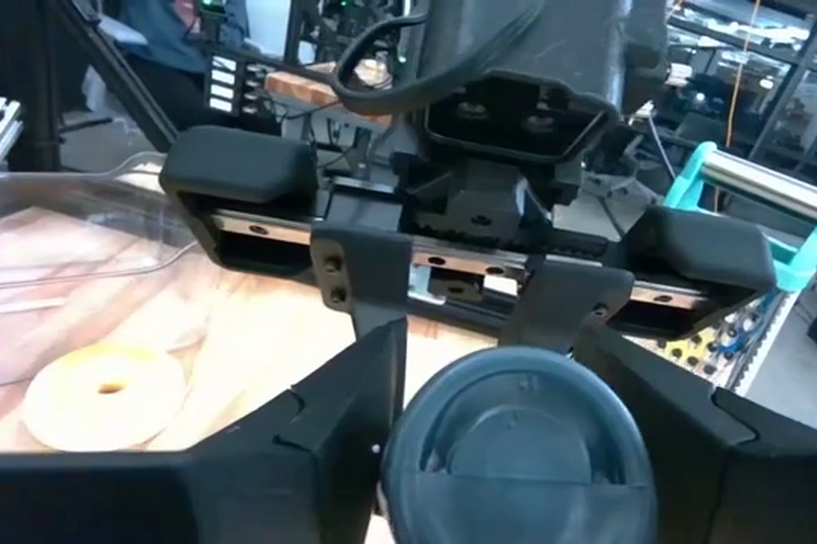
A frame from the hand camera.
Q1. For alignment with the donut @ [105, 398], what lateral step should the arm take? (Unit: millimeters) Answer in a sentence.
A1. The lateral move that lines the hand up with the donut @ [105, 398] is 223 mm left.

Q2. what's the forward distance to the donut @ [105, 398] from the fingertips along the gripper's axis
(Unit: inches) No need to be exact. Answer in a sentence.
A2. Ignoring sideways offset, the donut @ [105, 398] is ahead of the fingertips along the gripper's axis by 6 in.

